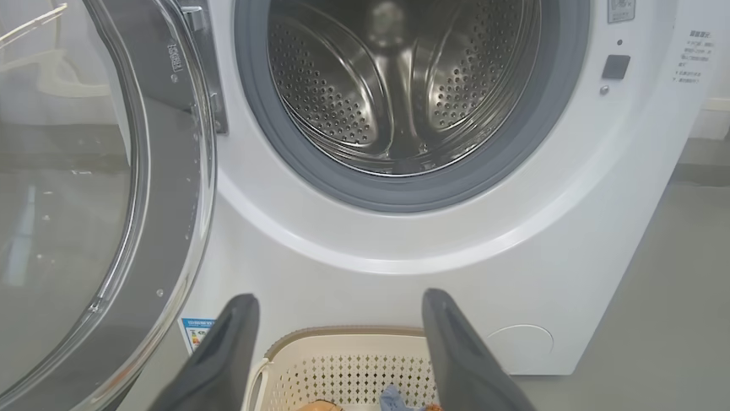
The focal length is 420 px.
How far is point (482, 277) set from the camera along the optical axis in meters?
0.510

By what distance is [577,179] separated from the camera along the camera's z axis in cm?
45.8

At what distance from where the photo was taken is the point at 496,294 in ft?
1.725

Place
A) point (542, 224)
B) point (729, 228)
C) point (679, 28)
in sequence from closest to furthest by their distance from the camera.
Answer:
point (679, 28) < point (542, 224) < point (729, 228)

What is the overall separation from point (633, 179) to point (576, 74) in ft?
0.435

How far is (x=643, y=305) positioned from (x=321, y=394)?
628 mm

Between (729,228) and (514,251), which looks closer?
(514,251)

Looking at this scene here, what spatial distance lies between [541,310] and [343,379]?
0.276m

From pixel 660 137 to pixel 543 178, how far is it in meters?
0.114

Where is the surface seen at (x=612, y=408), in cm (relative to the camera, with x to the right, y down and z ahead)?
(35.3, 29.1, 58.6)

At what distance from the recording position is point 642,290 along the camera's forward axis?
0.824 m

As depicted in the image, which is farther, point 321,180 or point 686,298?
point 686,298

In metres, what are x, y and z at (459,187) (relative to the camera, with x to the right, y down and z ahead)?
(0.103, -0.019, 0.466)

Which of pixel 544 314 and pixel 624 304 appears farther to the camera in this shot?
pixel 624 304

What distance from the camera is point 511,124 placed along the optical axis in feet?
1.452

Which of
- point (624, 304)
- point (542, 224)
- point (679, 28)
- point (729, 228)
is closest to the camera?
point (679, 28)

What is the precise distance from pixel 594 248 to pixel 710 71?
0.682 feet

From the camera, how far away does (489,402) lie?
0.237 ft

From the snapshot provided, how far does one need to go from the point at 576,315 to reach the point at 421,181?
0.283m

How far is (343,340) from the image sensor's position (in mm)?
533

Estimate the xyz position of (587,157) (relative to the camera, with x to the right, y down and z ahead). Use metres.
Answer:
(0.234, -0.050, 0.450)

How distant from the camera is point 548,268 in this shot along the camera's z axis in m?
0.507

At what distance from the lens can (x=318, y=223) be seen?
0.484 m
